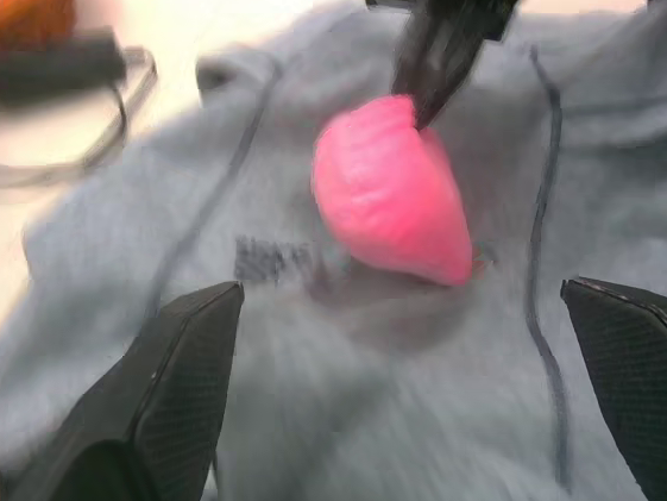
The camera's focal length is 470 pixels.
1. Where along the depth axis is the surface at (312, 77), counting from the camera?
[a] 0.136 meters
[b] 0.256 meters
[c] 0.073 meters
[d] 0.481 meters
b
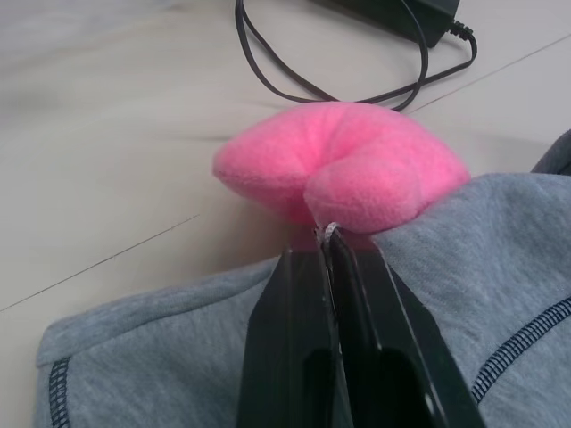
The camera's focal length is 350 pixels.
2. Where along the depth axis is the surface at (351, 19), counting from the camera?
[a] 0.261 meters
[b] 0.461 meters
a
